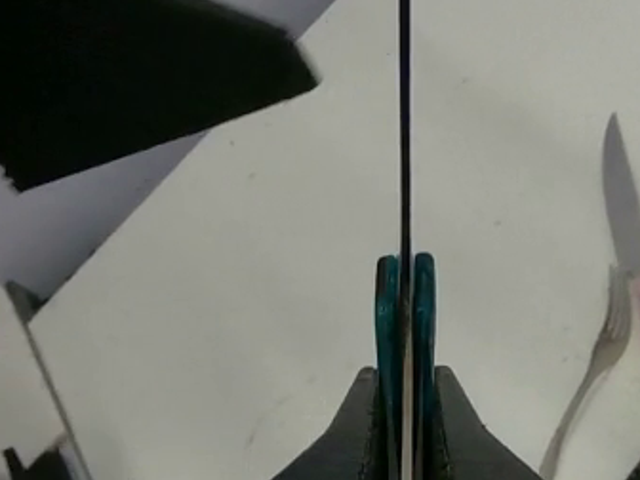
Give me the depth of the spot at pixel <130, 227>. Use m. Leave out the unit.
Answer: 0.657
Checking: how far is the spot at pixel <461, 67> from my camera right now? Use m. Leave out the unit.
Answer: 0.534
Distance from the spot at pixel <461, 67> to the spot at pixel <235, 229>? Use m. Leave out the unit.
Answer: 0.207
